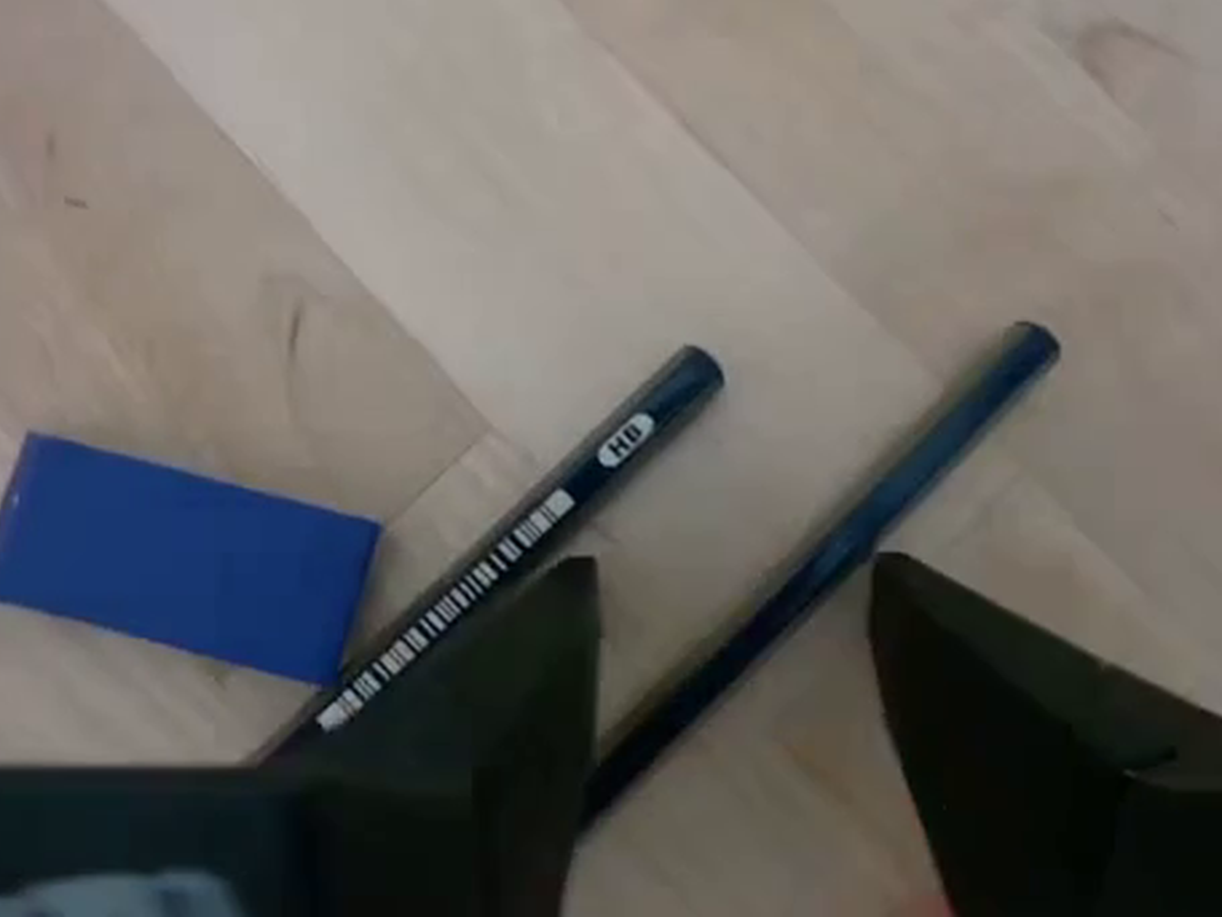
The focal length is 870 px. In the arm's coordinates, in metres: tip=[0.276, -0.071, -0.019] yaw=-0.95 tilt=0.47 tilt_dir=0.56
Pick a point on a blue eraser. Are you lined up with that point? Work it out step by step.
Blue eraser: pixel (194, 564)
Spot straight below the gripper: (728, 586)
Gap right in the image ≈ -0.062 m
Gap up in the image ≈ 0.003 m
Image right, in the arm's axes = (cos(yaw), sin(yaw)) = (cos(-0.95), sin(-0.95)) = (0.582, -0.813)
Image up, in the arm's axes = (-sin(yaw), cos(yaw)) = (0.813, 0.582)
Move = gap right · image right + gap up · image up = -0.062 · (0.582, -0.813) + 0.003 · (0.813, 0.582) = (-0.034, 0.052) m
New position = tip + move = (0.276, -0.071) + (-0.034, 0.052) = (0.242, -0.019) m
Length of the move = √((-0.034)² + 0.052²) = 0.062 m
Lined up (within 0.02 m)? 0.062 ≥ 0.02, so no
